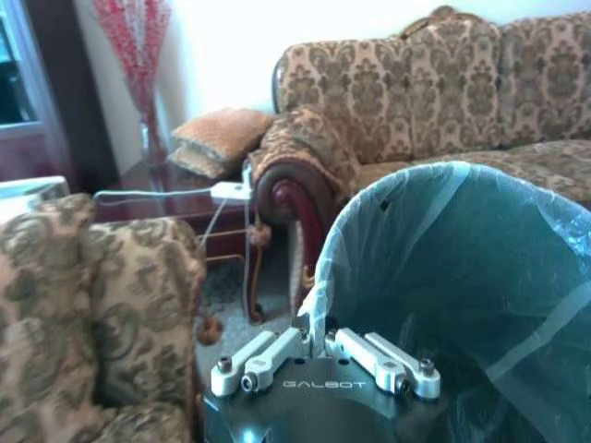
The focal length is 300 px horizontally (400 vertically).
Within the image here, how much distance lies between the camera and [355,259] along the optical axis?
21.9cm

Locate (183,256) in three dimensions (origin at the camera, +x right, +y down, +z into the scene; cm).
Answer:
(-29.8, 6.6, 76.9)

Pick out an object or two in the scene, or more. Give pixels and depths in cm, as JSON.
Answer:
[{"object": "bag-lined trash bin", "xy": [461, 295], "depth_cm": 25.1}]

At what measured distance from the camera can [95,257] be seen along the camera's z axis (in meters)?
0.715

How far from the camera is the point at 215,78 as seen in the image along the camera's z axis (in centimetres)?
194.5

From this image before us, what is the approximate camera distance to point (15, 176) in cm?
165.5

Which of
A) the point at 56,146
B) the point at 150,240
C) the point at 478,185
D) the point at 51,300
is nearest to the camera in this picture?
the point at 478,185

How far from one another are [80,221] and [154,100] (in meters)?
1.305

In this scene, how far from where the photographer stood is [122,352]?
0.693 meters

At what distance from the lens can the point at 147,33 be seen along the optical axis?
5.713 feet

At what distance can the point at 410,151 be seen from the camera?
176.6 cm

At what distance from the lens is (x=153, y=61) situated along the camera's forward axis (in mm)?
1772

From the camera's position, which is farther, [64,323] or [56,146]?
[56,146]

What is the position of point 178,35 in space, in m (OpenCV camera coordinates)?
(-0.750, -0.870, 1.862)

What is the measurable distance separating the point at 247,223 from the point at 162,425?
743mm

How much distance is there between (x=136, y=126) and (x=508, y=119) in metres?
2.336

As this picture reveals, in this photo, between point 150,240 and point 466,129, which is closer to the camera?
point 150,240

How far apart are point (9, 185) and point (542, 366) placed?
79.70 inches
